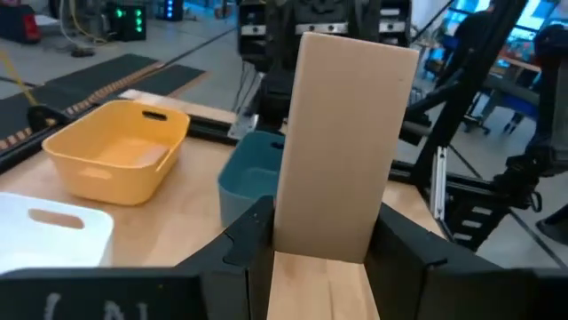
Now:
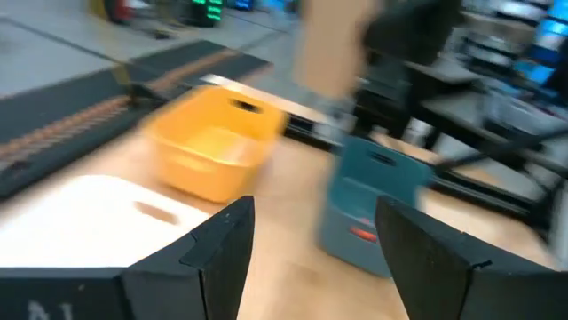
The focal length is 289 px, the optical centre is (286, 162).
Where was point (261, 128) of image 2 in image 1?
[171, 134]
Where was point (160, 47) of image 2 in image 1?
[79, 66]
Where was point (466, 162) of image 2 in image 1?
hidden
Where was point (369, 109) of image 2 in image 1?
[274, 106]
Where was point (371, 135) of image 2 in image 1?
[281, 128]
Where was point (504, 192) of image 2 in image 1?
[397, 161]
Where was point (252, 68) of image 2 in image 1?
[188, 80]
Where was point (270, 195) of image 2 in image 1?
[182, 192]
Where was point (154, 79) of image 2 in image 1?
[78, 100]
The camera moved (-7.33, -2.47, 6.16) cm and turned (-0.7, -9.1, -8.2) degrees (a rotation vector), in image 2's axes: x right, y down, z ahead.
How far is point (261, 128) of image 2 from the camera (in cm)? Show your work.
In image 1: (171, 134)
Lens distortion: small
Corrected for the turn = (171, 134) rotated by (0.7, 9.1, 8.2) degrees = (226, 120)
Disparity in x = 226 − 261 = -35 px
Pixels from centre = 226 − 286 = -60 px
Depth = (focal length × move right − pixels from centre × move ahead) ÷ disparity = (289 × (-7.33) − (-60) × 6.16) ÷ (-35) = (-2118.37 − (-369.6)) ÷ (-35) = -1748.77 ÷ (-35) = 50.0 cm
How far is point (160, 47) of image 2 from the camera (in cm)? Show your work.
In image 1: (79, 66)
Lens distortion: small
Corrected for the turn = (79, 66) rotated by (0.7, 9.1, 8.2) degrees = (155, 48)
Disparity in x = 155 − 160 = -5 px, too small to triangulate
Depth ≈ 316.6 cm
